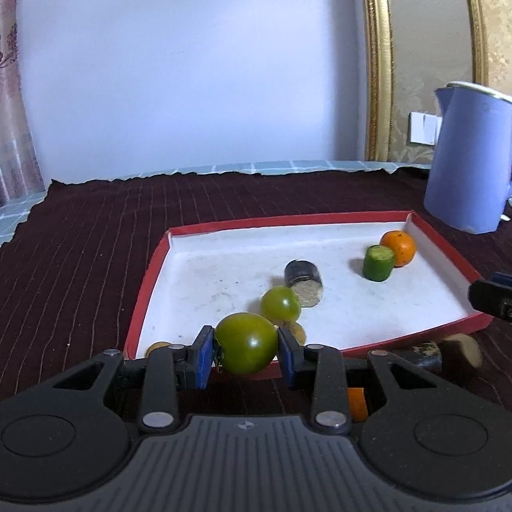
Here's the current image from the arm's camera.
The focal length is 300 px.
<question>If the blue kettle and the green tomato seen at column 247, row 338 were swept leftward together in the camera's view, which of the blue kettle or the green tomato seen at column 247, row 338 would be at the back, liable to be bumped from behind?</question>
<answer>the blue kettle</answer>
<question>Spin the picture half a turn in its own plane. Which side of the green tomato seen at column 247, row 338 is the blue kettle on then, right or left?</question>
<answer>left</answer>
